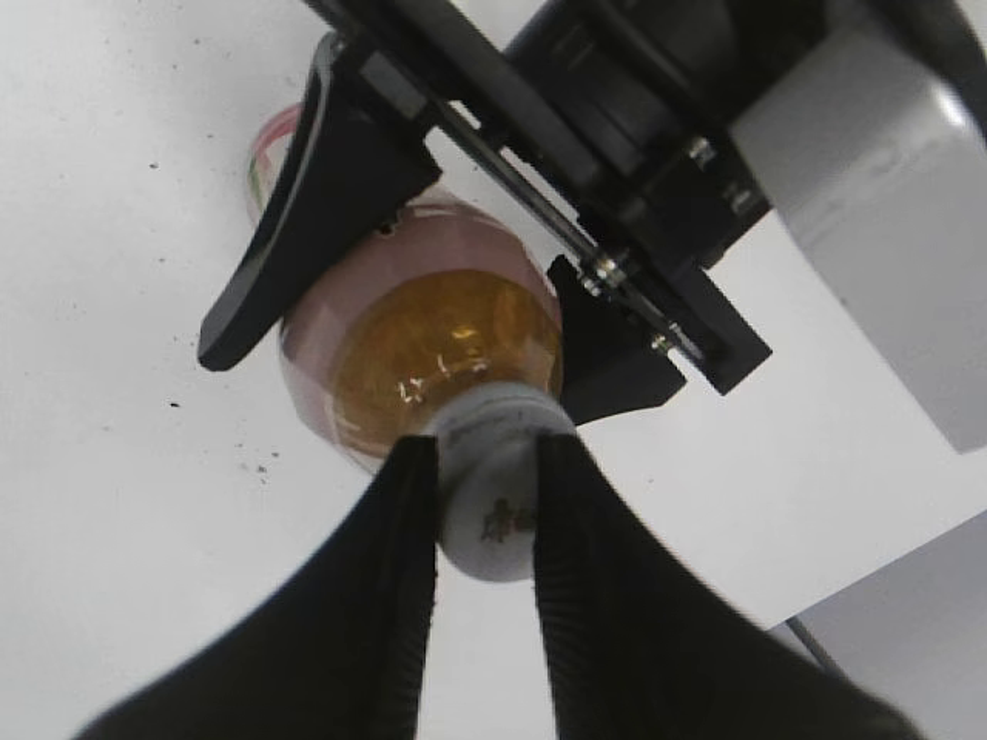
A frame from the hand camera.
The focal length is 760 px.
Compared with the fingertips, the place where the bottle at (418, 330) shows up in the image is higher.
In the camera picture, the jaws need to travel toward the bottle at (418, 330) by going up.
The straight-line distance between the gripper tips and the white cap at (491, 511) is 1 cm.
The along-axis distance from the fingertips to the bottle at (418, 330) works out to 2 cm.
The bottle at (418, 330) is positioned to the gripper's left.
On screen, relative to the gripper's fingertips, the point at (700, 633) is lower.
